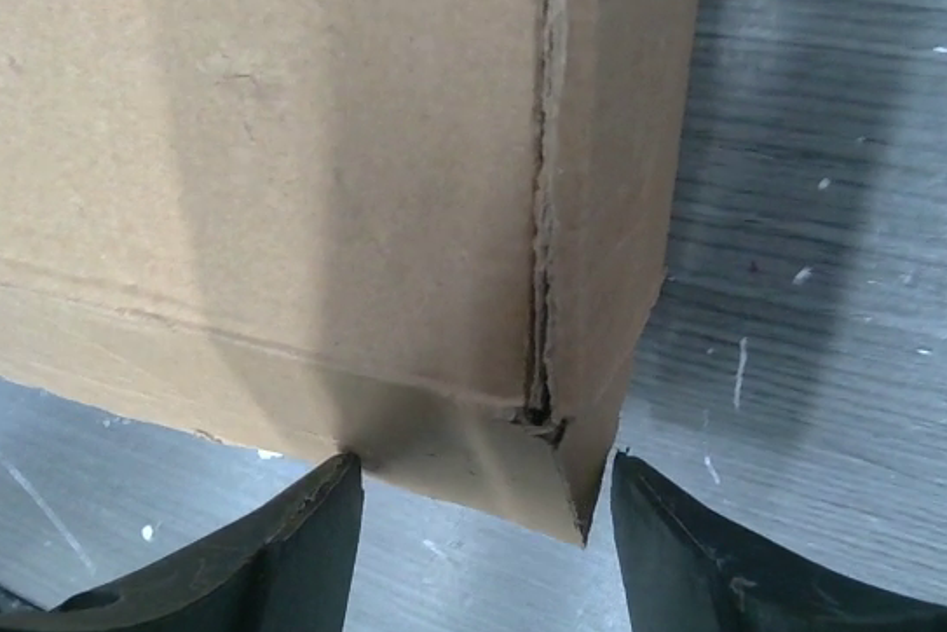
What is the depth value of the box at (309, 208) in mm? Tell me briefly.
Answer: Around 94 mm.
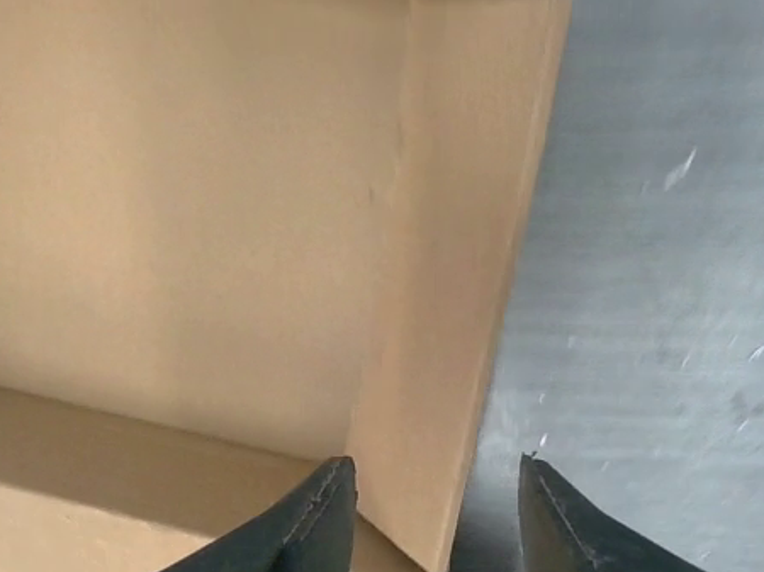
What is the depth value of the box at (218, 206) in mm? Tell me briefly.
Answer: Around 265 mm.
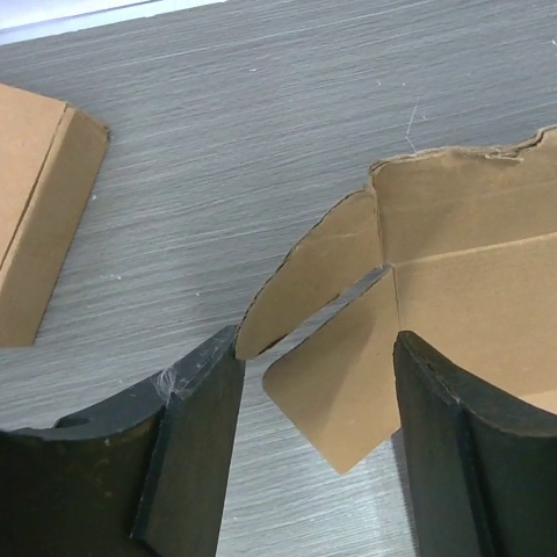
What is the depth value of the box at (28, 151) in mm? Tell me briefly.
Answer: Around 318 mm.
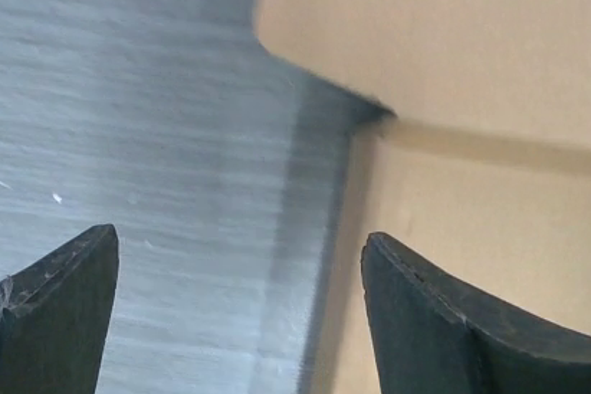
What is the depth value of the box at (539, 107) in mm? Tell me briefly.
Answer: Around 210 mm.
